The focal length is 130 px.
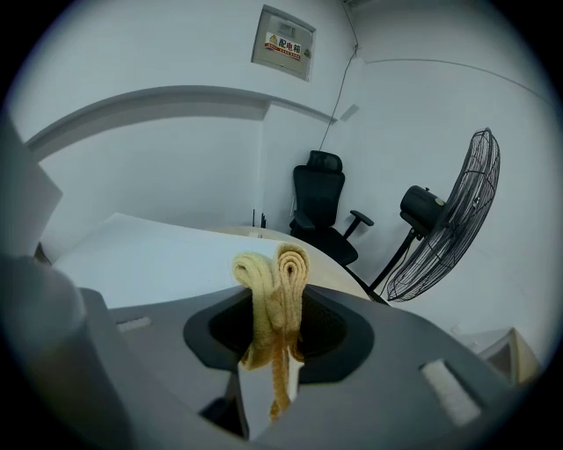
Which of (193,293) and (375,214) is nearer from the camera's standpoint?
(193,293)

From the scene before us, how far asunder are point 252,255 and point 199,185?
1.032 meters

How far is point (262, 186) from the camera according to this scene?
1.081 meters

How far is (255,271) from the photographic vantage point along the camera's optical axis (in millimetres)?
88

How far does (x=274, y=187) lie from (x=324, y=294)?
1098 mm

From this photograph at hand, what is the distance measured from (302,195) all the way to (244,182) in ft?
1.646

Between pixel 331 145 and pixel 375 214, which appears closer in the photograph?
pixel 375 214

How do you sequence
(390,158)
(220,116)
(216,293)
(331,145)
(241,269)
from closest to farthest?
(216,293)
(241,269)
(220,116)
(390,158)
(331,145)

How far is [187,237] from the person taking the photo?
7.58 inches

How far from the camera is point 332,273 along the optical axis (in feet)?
1.610

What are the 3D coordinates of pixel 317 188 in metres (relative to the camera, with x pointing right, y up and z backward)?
(0.316, 0.292, -1.146)

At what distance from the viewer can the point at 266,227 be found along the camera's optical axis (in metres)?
1.291

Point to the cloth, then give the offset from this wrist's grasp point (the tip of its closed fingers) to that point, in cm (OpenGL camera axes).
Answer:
(274,302), offset (0.2, -0.2, 2.5)

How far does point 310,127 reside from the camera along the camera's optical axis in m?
0.971

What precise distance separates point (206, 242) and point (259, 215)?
1037mm

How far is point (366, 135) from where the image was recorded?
2.948 ft

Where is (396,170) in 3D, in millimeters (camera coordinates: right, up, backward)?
(866, 387, -784)

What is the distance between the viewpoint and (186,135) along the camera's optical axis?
0.680 metres
